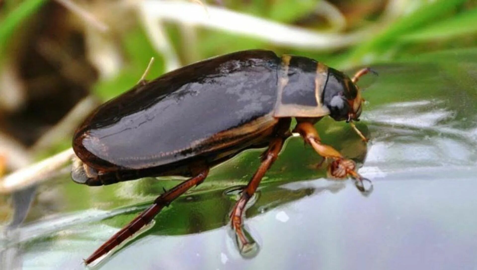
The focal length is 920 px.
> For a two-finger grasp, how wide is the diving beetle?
1.9 cm
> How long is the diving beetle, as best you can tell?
3.1 cm
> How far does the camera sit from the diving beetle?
9.1 cm
